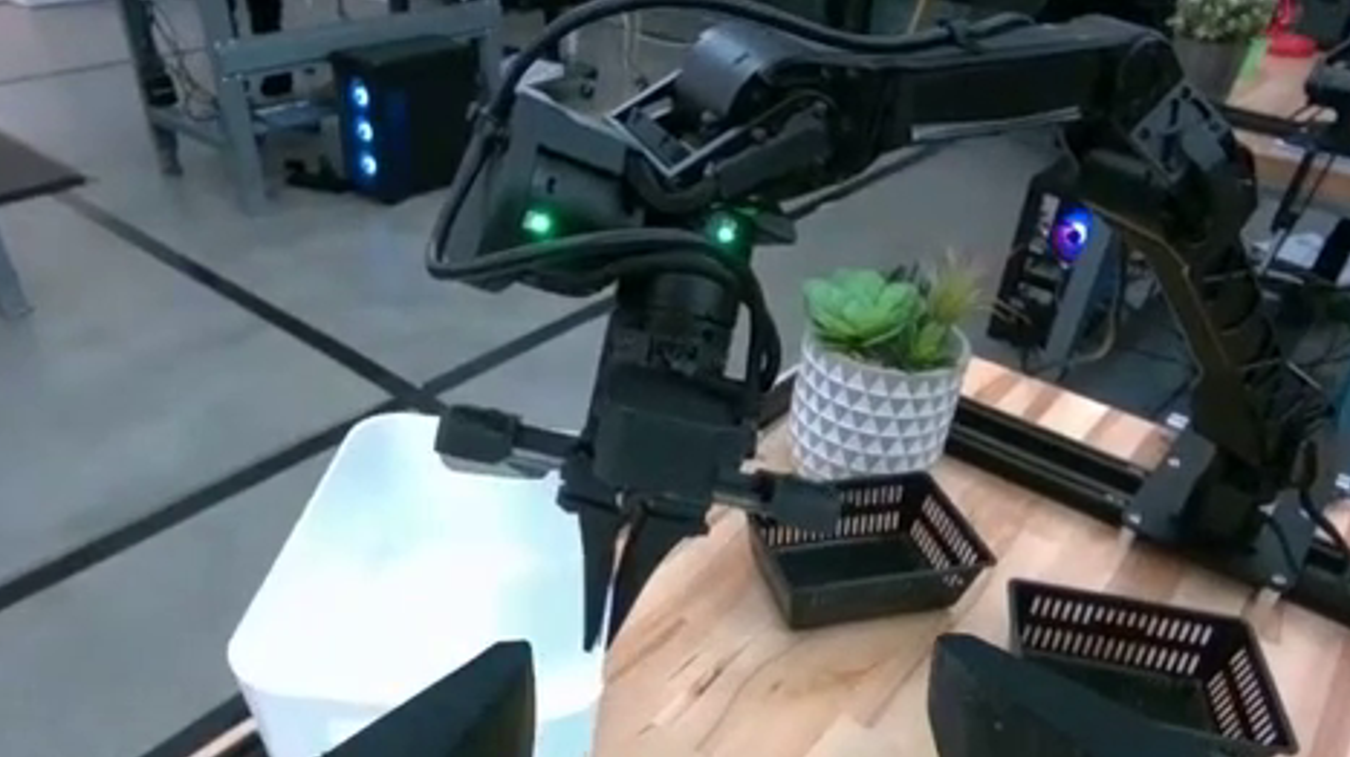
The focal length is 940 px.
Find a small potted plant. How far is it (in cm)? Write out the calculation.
Position in the image: (883, 339)
Edges: (887, 273), (887, 472)
Size in pixels = 472 - 273 = 199 px
True size ≈ 15.8 cm
Depth = focal length · true size / size in pixels = 940 · 15.8 / 199 = 74.6 cm
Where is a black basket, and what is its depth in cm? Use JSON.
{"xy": [897, 576], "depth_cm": 64.6}
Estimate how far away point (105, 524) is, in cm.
203.3
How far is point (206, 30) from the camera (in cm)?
314.0
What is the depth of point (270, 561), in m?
1.964
